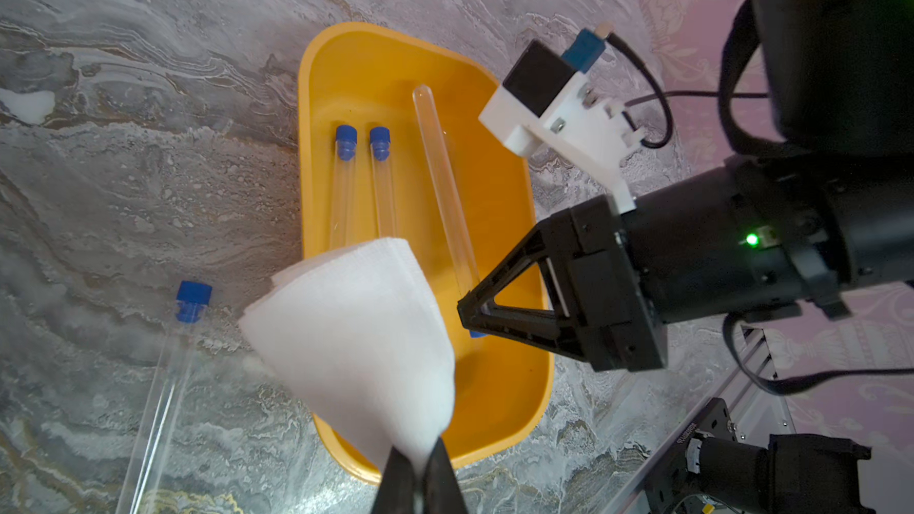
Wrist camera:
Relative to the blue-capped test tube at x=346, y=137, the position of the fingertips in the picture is lower.
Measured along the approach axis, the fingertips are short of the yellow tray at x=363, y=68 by 0.201 m.
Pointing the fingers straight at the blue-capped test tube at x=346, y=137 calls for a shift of 0.051 m left and 0.048 m up.
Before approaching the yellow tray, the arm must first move 0.038 m left and 0.089 m up.
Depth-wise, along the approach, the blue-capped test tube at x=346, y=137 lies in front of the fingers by 0.193 m.
